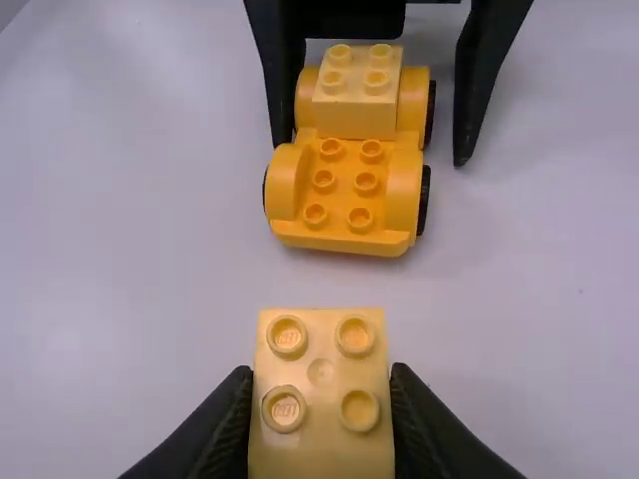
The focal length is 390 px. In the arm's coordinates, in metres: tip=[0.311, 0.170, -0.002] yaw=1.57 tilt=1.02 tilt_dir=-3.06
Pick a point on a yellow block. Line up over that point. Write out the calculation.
Yellow block: at (320, 413)
Going straight down, the gripper lands at: (323, 387)
Error right in the picture ≈ 0.000 m
Error up in the picture ≈ -0.007 m
Picture right, in the arm's axes = (cos(yaw), sin(yaw)) = (cos(1.57), sin(1.57)) = (0.001, 1.000)
Picture up, in the arm's axes = (-sin(yaw), cos(yaw)) = (-1.000, 0.001)
Move = error right × picture right + error up × picture up = 0.000 × (0.001, 1.000) + (-0.007) × (-1.000, 0.001) = (0.007, 0.000) m
Goal = tip + move = (0.311, 0.170) + (0.007, 0.000) = (0.318, 0.170) m
Distance to move = √(0.007² + 0.000²) = 0.007 m
Lined up already (within 0.02 m)? 0.007 < 0.02, so yes
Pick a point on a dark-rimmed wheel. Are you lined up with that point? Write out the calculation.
Dark-rimmed wheel: at (422, 214)
Going straight down, the gripper lands at: (323, 387)
Error right in the picture ≈ 0.032 m
Error up in the picture ≈ 0.060 m
Picture right, in the arm's axes = (cos(yaw), sin(yaw)) = (cos(1.57), sin(1.57)) = (0.001, 1.000)
Picture up, in the arm's axes = (-sin(yaw), cos(yaw)) = (-1.000, 0.001)
Move = error right × picture right + error up × picture up = 0.032 × (0.001, 1.000) + 0.060 × (-1.000, 0.001) = (-0.060, 0.032) m
Goal = tip + move = (0.311, 0.170) + (-0.060, 0.032) = (0.251, 0.202) m
Distance to move = √((-0.060)² + 0.032²) = 0.068 m
Lined up (within 0.02 m)? 0.068 ≥ 0.02, so no
